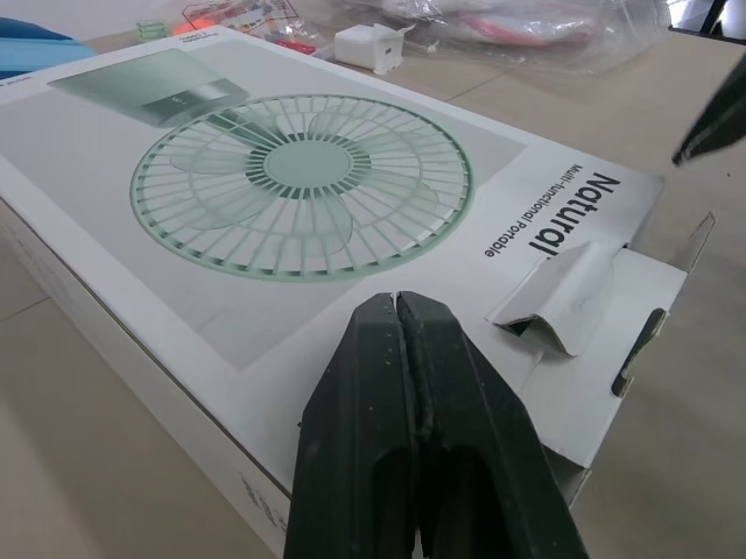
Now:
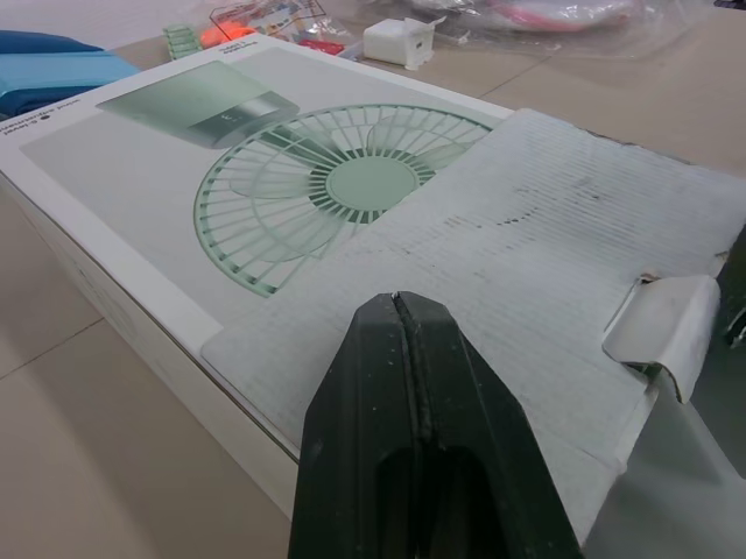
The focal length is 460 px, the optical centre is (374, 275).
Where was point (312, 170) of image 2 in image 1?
[253, 150]
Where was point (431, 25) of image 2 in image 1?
[400, 32]
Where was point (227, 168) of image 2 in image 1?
[170, 145]
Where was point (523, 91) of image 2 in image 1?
[485, 98]
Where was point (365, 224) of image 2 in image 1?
[296, 199]
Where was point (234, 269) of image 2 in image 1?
[163, 234]
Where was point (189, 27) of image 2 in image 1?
[162, 23]
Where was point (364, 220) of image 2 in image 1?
[295, 196]
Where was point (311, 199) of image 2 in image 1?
[247, 176]
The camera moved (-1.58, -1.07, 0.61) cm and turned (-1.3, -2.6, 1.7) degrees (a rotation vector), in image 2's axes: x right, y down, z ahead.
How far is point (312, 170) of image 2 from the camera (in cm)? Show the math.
In image 1: (253, 150)
Lens distortion: small
With the camera's turn undone = (253, 150) rotated by (1.3, 2.6, -1.7) degrees = (271, 143)
Disparity in x = 271 - 312 = -41 px
Pixels from centre = 271 - 374 = -103 px
Depth = (focal length × move right - pixels from centre × move ahead) / disparity = (460 × (-1.58) - (-103) × 0.61) / (-41) = (-726.8 - (-62.83)) / (-41) = -663.97 / (-41) = 16.2 cm
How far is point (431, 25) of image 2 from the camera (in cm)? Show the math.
In image 1: (400, 32)
Lens distortion: small
With the camera's turn undone = (400, 32) rotated by (1.3, 2.6, -1.7) degrees = (414, 17)
Disparity in x = 414 - 431 = -17 px
Pixels from centre = 414 - 374 = 40 px
Depth = (focal length × move right - pixels from centre × move ahead) / disparity = (460 × (-1.58) - 40 × 0.61) / (-17) = (-726.8 - 24.4) / (-17) = -751.2 / (-17) = 44.2 cm
